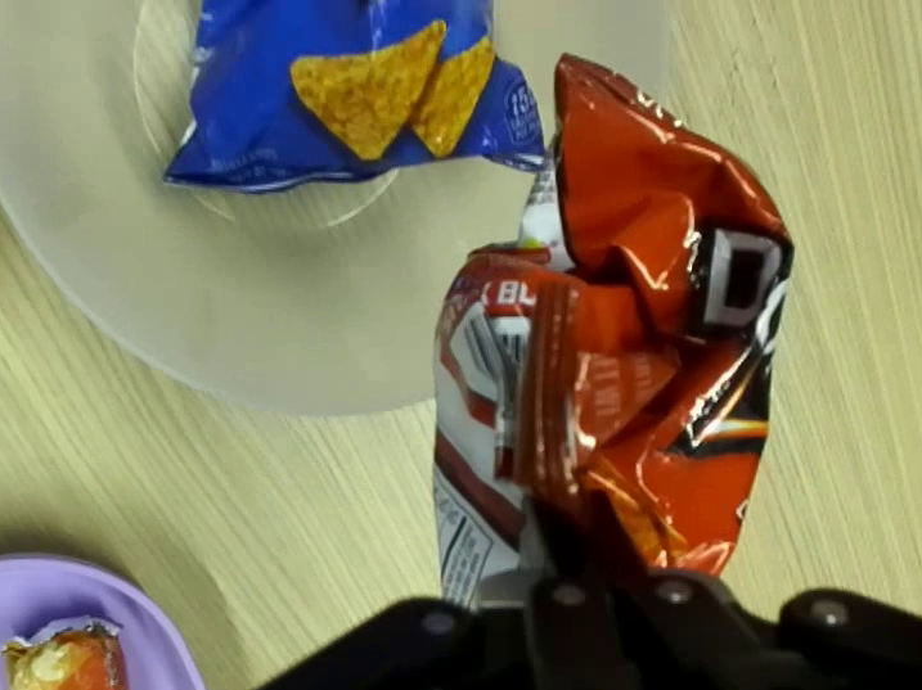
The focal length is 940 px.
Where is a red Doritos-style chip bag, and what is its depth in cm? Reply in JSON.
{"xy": [610, 316], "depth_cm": 15.9}
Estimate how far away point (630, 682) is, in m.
0.102
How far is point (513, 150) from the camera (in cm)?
31.1
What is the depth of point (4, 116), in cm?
24.9
